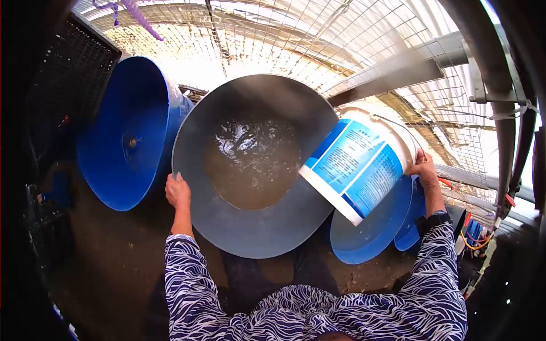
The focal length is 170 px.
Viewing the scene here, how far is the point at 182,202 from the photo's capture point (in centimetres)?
38.7

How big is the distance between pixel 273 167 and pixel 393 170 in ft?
2.075

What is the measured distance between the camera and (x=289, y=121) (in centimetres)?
90.5

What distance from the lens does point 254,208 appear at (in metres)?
0.955

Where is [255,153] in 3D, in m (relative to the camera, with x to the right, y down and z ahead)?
(-0.134, -0.080, 0.874)

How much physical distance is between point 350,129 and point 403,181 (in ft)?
2.635

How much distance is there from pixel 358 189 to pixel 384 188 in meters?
0.081

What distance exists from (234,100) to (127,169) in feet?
2.432

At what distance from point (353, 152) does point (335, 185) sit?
0.276 feet

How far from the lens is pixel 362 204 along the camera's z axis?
1.196 feet

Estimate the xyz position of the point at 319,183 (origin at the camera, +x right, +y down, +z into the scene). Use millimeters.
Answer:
(84, 30, 386)

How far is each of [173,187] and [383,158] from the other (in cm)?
53.2

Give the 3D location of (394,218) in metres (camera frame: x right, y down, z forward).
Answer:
(0.699, 0.302, 0.885)

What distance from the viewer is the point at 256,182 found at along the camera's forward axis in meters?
0.890

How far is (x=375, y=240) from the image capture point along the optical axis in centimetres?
83.5

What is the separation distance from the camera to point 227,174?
872 mm

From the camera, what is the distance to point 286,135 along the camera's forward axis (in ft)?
2.994

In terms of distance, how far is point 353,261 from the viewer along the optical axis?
0.704 m
